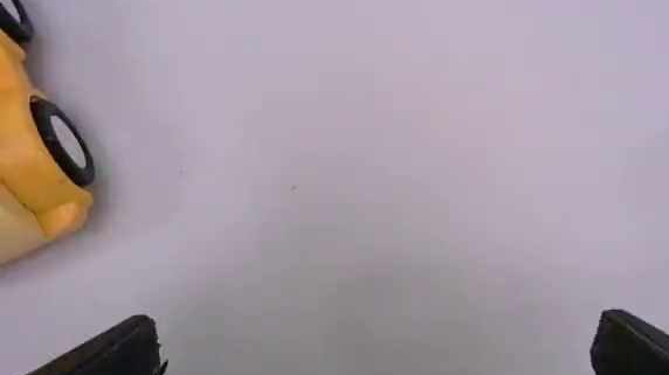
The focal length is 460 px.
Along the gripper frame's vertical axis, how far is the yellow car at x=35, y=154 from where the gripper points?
Up 2.6 cm.
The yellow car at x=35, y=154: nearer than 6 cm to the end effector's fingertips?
No.
